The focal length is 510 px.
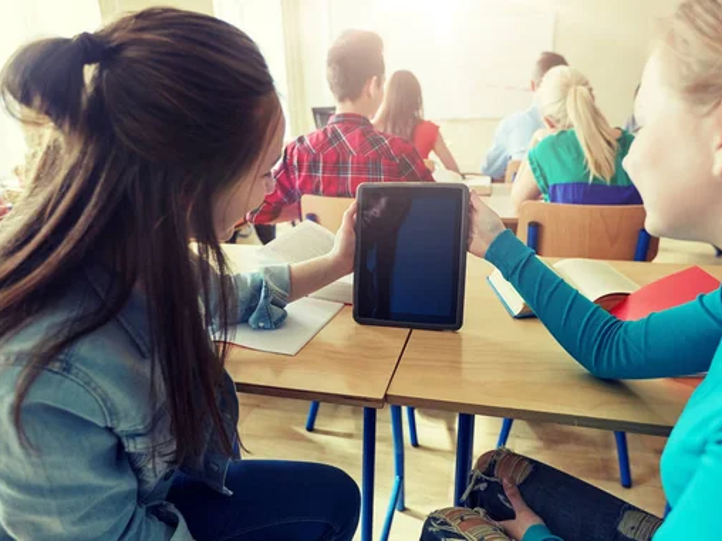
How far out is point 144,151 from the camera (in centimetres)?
54

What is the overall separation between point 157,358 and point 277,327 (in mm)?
378

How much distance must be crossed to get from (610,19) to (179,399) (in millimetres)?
5260

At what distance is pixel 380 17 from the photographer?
4930 millimetres

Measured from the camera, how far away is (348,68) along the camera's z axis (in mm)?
1938

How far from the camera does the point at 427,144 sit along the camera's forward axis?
2814 millimetres

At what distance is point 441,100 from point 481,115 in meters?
0.43

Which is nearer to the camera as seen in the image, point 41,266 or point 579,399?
point 41,266

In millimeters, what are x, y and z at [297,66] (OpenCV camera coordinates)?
(-625, -2041, 5135)

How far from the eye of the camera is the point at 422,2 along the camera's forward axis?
480 cm

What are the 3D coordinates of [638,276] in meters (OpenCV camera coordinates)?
(0.64, 0.01, 1.15)

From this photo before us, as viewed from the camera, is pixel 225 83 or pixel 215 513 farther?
pixel 215 513

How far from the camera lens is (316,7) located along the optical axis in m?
5.02

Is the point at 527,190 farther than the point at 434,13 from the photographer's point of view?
No

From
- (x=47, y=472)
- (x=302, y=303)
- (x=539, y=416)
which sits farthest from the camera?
(x=302, y=303)

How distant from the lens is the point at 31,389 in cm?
51

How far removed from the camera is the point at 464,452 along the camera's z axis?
3.41 ft

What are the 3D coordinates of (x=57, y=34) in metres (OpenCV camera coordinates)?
(-0.32, -0.25, 0.56)

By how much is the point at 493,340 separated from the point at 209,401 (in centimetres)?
50

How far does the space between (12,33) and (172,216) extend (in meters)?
2.78

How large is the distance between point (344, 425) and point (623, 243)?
111 centimetres

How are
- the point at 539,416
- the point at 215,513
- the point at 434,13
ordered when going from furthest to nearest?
the point at 434,13 > the point at 215,513 > the point at 539,416

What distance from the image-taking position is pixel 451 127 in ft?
16.9
